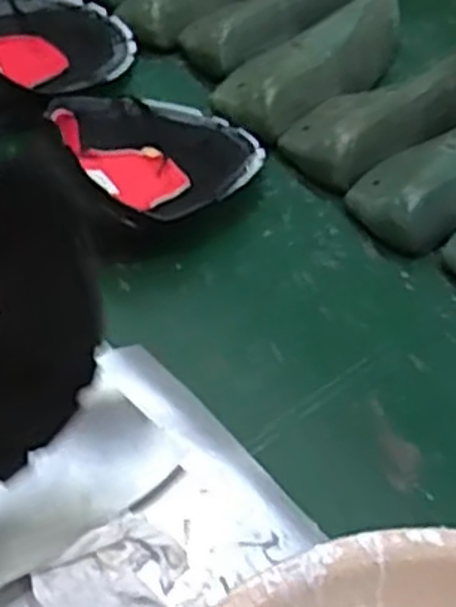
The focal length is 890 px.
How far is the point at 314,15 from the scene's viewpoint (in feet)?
3.13

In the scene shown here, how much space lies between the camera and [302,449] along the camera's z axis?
646 millimetres

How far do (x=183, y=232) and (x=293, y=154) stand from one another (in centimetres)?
14.0

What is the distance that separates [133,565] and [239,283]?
29.2 cm

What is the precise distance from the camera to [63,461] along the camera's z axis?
1.908 ft

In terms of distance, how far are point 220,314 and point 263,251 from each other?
0.10 meters

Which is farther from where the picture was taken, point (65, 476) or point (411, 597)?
point (65, 476)

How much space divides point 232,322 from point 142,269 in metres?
0.10

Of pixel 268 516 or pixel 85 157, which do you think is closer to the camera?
pixel 268 516

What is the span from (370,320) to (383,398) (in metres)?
0.08

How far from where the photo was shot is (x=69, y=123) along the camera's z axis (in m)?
0.83

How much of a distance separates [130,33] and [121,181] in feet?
0.92

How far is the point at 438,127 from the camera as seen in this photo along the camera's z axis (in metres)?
0.85

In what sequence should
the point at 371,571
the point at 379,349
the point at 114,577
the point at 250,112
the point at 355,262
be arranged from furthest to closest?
the point at 250,112
the point at 355,262
the point at 379,349
the point at 114,577
the point at 371,571

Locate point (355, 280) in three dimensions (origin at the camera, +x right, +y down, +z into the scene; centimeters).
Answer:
(10.8, -2.0, 76.8)

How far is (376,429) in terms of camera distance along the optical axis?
0.67 metres

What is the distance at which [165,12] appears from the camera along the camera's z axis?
1.00 meters

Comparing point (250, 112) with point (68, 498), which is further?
point (250, 112)

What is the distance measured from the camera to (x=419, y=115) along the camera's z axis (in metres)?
0.85

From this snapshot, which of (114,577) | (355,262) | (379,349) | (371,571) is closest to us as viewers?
(371,571)

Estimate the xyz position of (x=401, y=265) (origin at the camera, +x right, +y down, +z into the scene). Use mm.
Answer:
(150, -33, 785)

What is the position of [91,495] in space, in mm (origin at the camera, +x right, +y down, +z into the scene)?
(-85, 120, 553)

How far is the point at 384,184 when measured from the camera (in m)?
0.82
